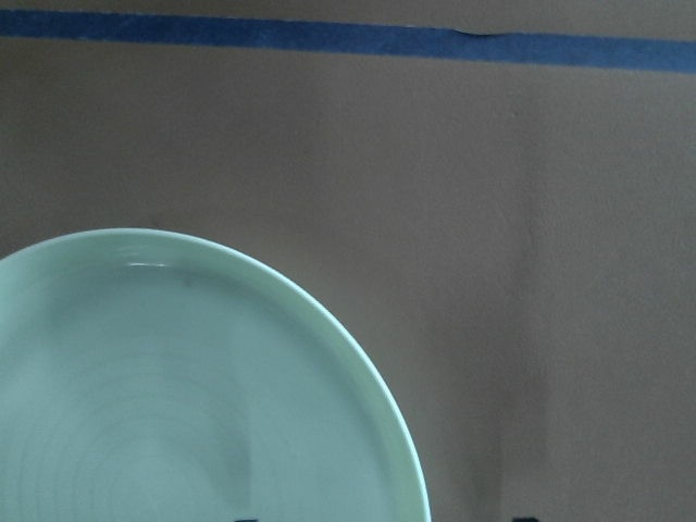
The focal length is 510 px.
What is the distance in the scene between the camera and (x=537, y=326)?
0.16 m

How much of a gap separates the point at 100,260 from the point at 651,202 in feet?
0.58

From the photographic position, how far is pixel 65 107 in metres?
0.18

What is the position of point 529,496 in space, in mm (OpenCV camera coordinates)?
(57, 74, 160)

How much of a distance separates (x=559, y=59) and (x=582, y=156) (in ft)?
0.10

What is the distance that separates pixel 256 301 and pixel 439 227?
64 millimetres

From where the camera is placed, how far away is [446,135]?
0.16 meters

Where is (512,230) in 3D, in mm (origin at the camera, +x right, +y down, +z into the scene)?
(52, -11, 161)

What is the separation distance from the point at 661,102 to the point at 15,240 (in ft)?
0.72

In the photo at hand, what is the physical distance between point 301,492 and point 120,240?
99 millimetres

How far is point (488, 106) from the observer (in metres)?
0.16

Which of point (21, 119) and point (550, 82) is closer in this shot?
point (550, 82)

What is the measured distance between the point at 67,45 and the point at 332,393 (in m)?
0.15

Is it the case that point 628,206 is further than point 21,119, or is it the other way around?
point 21,119

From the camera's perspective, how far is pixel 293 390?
0.542ft

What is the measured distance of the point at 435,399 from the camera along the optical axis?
0.537 ft

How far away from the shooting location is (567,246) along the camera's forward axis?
6.25 inches

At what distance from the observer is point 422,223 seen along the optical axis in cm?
16.4

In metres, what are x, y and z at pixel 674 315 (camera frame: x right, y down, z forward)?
(0.101, 0.016, 0.155)

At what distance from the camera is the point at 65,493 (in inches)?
6.86
